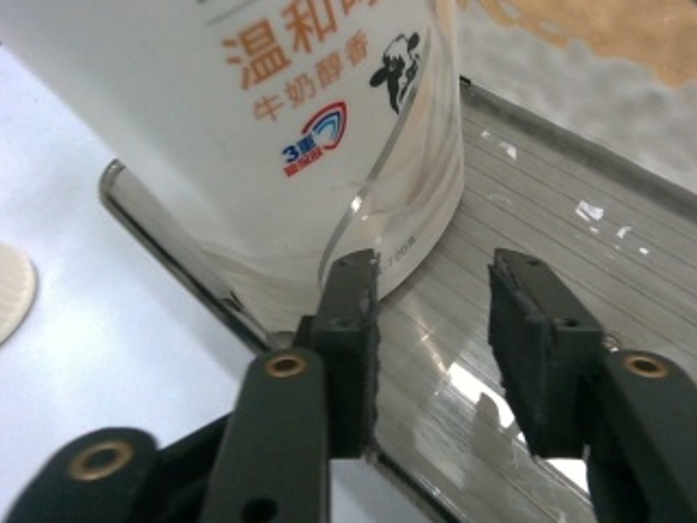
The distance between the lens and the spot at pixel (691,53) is 0.136 metres.
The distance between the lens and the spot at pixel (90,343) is 0.204 metres.
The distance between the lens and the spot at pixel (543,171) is 0.192 metres.
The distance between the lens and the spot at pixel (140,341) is 0.199 metres.
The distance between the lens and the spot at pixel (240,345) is 0.188 metres.
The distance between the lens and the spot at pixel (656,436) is 0.053 metres.
